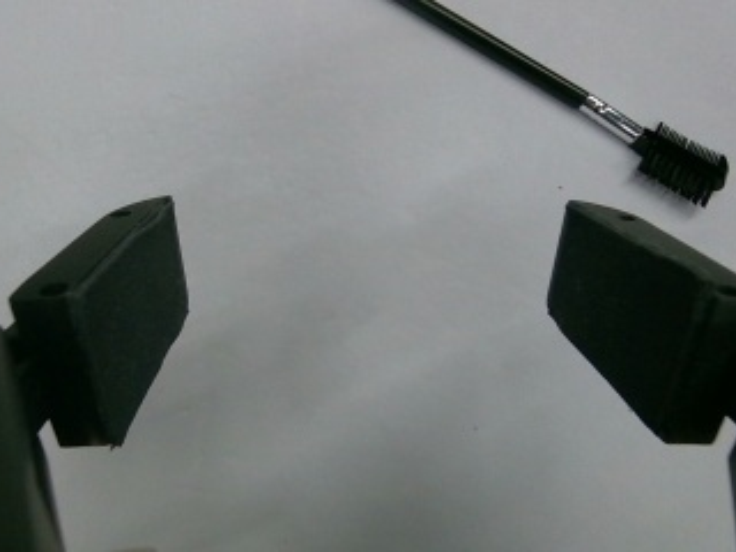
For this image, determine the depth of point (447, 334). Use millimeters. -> 141 millimeters
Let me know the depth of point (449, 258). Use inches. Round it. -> 6 inches
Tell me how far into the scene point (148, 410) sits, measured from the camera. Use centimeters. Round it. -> 13 centimeters
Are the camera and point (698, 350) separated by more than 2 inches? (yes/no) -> yes
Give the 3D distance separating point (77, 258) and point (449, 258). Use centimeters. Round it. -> 10 centimeters
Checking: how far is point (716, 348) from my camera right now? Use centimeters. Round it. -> 8 centimeters
